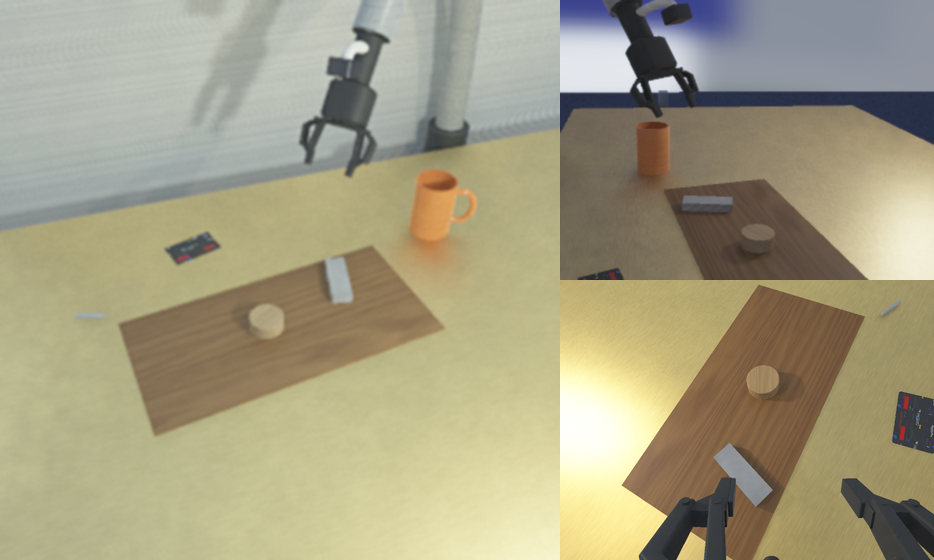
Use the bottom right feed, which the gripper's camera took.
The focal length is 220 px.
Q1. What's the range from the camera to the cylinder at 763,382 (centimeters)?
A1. 33.7 centimeters.

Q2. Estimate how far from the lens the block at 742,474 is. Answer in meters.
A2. 0.297 meters.

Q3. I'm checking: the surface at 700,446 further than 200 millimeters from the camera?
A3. Yes.

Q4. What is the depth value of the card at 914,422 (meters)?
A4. 0.317 meters.

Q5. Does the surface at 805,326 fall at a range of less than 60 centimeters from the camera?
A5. Yes.

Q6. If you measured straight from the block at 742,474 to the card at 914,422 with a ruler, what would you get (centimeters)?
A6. 26.0 centimeters.

